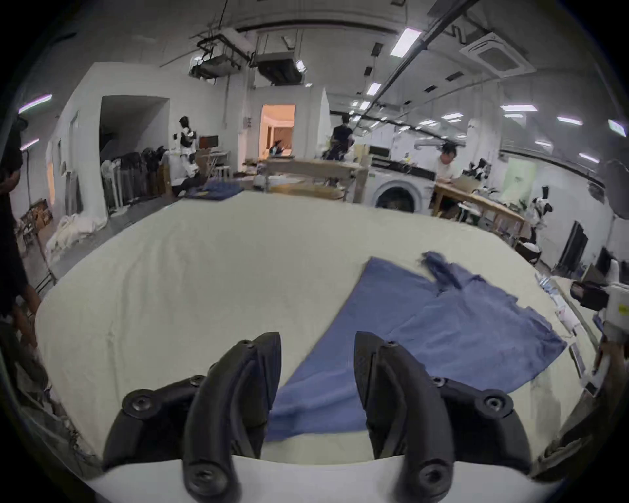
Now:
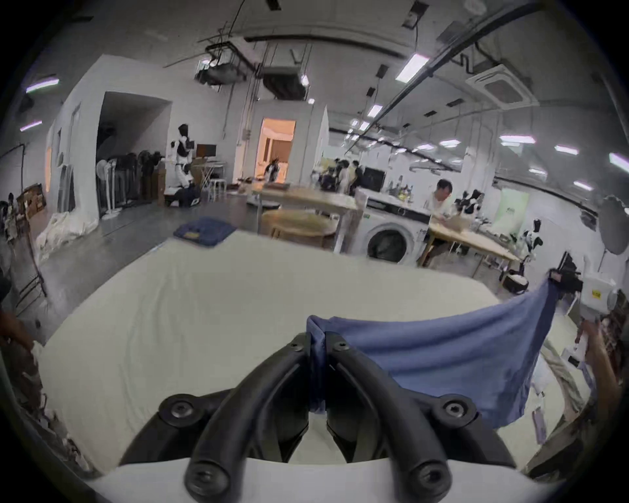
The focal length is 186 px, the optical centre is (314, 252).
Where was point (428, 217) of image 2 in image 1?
[433, 174]
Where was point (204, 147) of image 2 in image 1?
[206, 138]
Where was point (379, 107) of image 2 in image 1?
[378, 85]
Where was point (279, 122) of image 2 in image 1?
[279, 108]
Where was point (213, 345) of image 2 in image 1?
[218, 262]
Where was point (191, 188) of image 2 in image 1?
[197, 177]
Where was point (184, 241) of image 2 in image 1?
[192, 200]
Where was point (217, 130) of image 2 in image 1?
[217, 121]
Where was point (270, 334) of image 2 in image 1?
[278, 252]
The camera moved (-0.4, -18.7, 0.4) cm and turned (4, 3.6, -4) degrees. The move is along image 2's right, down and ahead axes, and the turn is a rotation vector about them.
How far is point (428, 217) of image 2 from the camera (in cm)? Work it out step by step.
In image 1: (433, 174)
Lens distortion: too large to triangulate
Depth by eye ~ 131.3 cm
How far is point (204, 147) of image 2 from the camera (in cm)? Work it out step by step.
In image 1: (206, 138)
Lens distortion: too large to triangulate
Depth by eye ~ 379.4 cm
